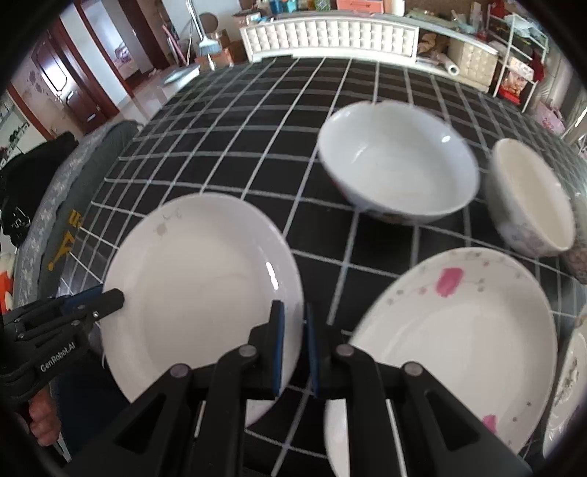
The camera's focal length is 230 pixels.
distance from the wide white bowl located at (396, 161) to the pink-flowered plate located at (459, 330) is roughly 137 millimeters
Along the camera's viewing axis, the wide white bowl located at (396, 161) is 159 millimeters out.
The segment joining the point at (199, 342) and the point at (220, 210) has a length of 98 millimeters.
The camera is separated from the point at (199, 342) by 144 millimeters.
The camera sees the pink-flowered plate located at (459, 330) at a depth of 115 millimeters.
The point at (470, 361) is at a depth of 105 millimeters.
